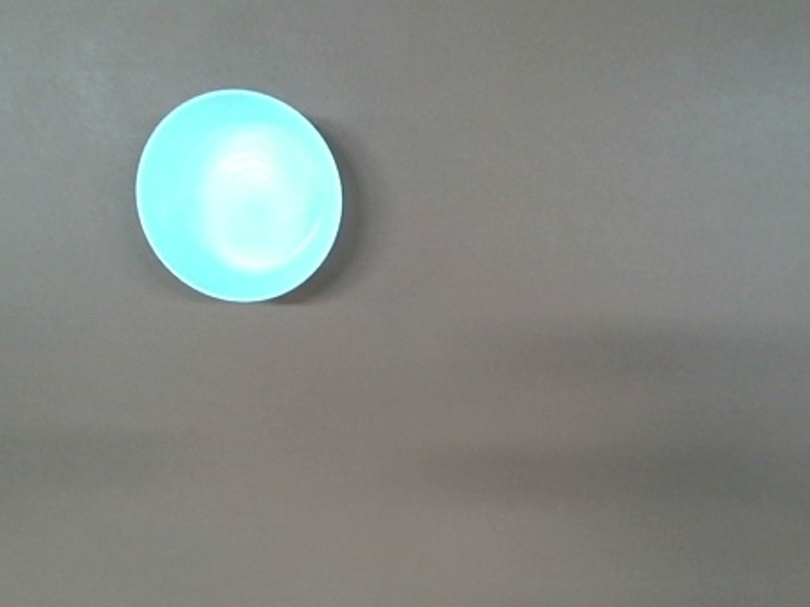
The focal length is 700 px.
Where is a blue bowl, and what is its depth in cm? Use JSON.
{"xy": [243, 197], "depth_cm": 43.8}
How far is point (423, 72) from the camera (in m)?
0.429
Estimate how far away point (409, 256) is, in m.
0.454
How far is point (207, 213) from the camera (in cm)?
43.8
